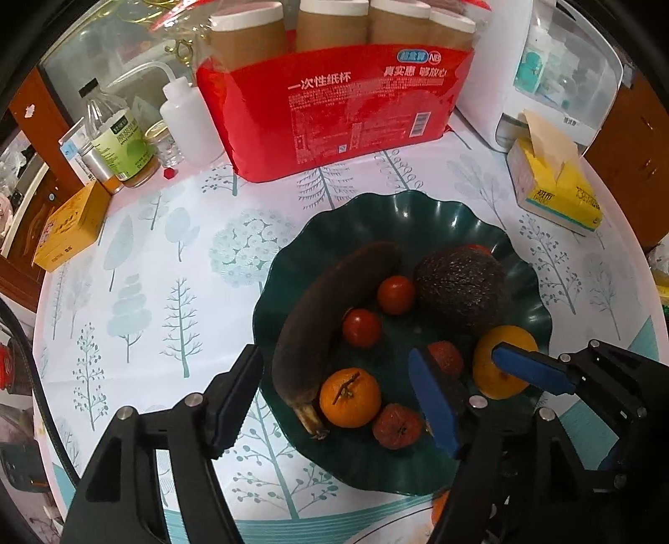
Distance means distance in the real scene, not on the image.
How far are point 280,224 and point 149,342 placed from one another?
0.569 feet

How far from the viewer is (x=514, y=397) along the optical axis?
15.0 cm

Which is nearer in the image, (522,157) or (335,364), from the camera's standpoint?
(335,364)

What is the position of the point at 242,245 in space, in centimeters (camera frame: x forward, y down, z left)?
(23.1, -3.6, 8.6)

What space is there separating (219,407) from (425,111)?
12.40 inches

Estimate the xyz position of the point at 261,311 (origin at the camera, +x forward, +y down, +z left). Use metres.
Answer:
(0.177, 0.019, 0.051)

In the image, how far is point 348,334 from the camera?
167mm

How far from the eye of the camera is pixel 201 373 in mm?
184

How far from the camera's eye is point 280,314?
0.597ft

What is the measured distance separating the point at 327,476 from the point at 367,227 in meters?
0.202

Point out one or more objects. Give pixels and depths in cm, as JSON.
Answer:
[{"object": "blackened banana", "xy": [330, 309], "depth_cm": 16.7}]

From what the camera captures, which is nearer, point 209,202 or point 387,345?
point 387,345

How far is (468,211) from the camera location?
0.673 feet

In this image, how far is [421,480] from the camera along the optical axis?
4.99 inches

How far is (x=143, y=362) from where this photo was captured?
18.7 centimetres

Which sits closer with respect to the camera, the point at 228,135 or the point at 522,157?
the point at 228,135

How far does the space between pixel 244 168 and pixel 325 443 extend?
0.852 ft

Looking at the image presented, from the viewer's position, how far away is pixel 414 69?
6.66 inches
